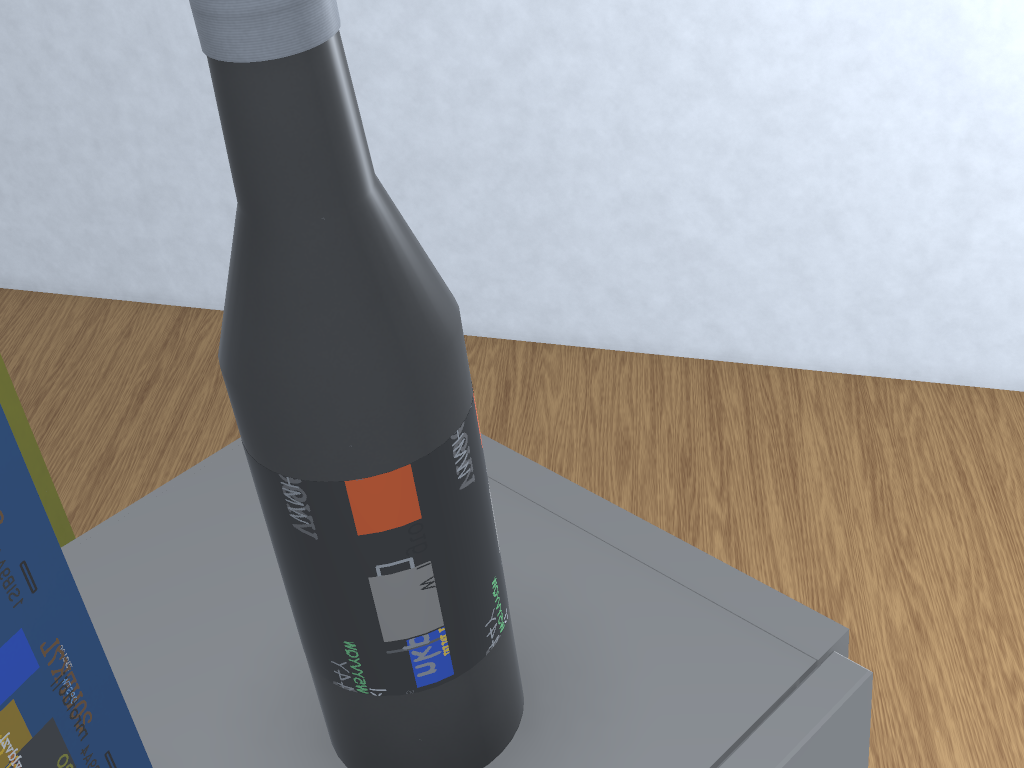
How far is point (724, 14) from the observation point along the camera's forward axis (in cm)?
276.4

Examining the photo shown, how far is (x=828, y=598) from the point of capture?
8.514ft

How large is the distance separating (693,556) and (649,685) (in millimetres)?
57

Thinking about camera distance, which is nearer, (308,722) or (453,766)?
(453,766)

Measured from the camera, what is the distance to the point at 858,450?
294.1 centimetres

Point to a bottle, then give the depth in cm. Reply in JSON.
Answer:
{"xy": [356, 408], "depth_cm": 30.9}

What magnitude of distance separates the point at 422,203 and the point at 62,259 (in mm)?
1199

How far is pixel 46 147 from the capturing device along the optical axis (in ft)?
11.88

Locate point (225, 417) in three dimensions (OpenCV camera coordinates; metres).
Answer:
(-0.706, 0.083, 3.329)

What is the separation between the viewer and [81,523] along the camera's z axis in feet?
10.02

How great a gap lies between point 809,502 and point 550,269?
0.88 meters

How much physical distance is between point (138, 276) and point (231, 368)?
3618 mm

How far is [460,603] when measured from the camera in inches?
13.95

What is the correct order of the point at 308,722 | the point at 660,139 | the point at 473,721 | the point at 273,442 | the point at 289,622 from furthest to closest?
the point at 660,139 > the point at 289,622 > the point at 308,722 > the point at 473,721 > the point at 273,442

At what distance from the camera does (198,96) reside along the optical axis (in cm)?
334.6

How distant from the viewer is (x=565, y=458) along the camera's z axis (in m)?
3.04

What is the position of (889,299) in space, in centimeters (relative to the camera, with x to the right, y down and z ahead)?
(84.4, -18.9, 301.9)

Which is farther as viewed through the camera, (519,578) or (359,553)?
(519,578)
